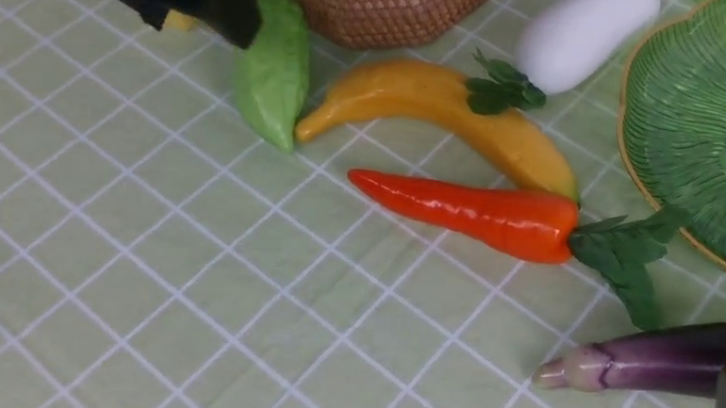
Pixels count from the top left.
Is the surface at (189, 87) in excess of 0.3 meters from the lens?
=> Yes.
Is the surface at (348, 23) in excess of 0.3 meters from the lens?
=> Yes.
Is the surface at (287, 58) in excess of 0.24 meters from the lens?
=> Yes.
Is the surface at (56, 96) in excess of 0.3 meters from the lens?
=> Yes.
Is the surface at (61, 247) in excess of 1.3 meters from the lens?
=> No.
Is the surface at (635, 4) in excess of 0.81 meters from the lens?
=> No.
